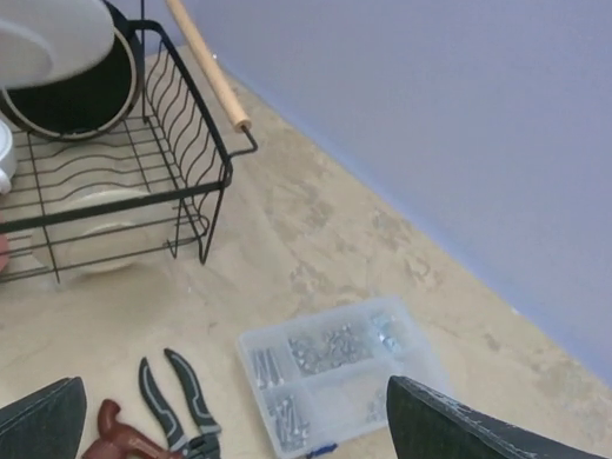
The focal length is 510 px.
- the pale saucer @ column 100, row 219 or the surface at column 499, row 376 nearer to camera
1: the pale saucer @ column 100, row 219 2: the surface at column 499, row 376
- 1
- What depth would a depth sensor at the camera report for the surface at column 290, row 303?
1: 62 cm 2: 107 cm
- 1
- For the surface at column 574, row 325 and the surface at column 456, row 407, how much farther from the camera is the first?
1: 37 cm 2: 55 cm
- 2
- Camera-to-surface at column 571, row 173 range?
1: 31 cm 2: 59 cm
- 2
